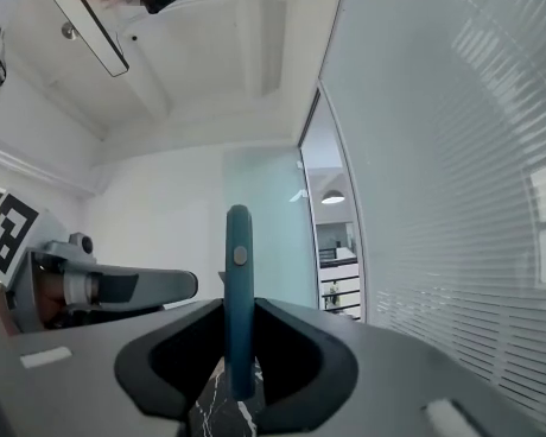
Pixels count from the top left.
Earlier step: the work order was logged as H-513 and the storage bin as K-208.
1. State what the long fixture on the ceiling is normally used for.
Lighting the room
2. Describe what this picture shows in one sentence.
A gripper with dark jaws holds a slim teal object upright in a white room with glass partitions, with part of a grey robot arm at the left.
3. How do the surface at 332,194 and the surface at 207,156 compare, which is closer to the camera?
the surface at 207,156
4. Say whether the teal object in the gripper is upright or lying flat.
The teal object is upright.
5. For my depth test, please say which of the surface at 175,122 and the surface at 154,210 is the farther object.
the surface at 175,122
6. The point seen at 237,258 from the surface at 145,151, distance?
272 cm
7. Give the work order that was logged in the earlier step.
The work order was logged as H-513.
8. closer one? the point seen at 237,258 / the surface at 164,261
the point seen at 237,258
